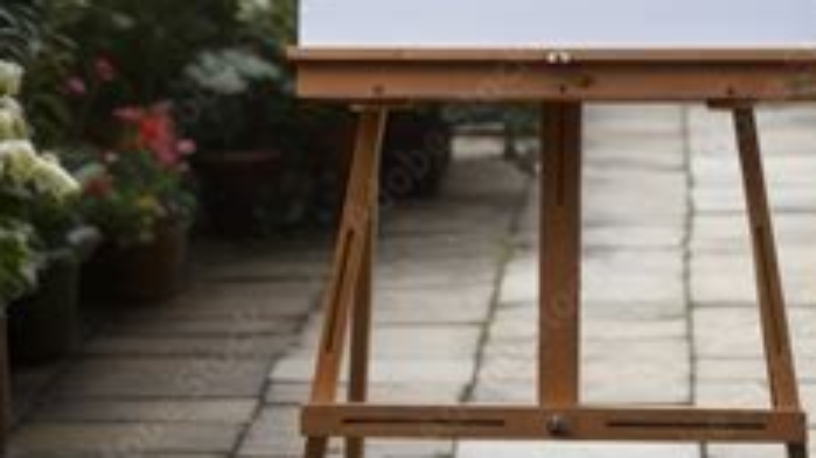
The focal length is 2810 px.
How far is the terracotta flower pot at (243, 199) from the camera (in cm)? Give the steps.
Edges: (237, 149), (237, 240)
Actual span ≈ 22.2 cm
Apparent span = 240 - 149 = 91 px
Distance = focal length · actual span / apparent span = 2810 · 22.2 / 91 = 685.5 cm
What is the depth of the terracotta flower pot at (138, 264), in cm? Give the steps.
Edges: (88, 264), (186, 264)
Actual span ≈ 21.0 cm
Apparent span = 186 - 88 = 98 px
Distance = focal length · actual span / apparent span = 2810 · 21.0 / 98 = 602.1 cm
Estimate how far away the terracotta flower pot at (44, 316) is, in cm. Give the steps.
Edges: (49, 255), (49, 363)
Actual span ≈ 21.2 cm
Apparent span = 363 - 255 = 108 px
Distance = focal length · actual span / apparent span = 2810 · 21.2 / 108 = 551.6 cm
